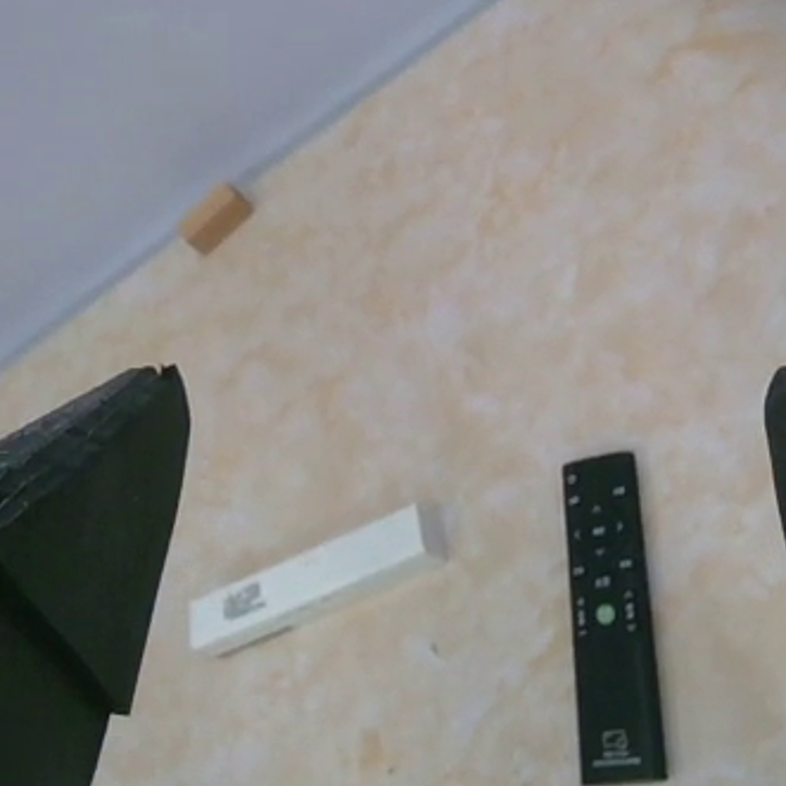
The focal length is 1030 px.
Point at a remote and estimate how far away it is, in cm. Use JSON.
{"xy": [623, 756], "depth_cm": 45.0}
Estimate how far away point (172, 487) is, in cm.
14.3
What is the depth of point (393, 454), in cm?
60.1
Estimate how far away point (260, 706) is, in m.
0.556
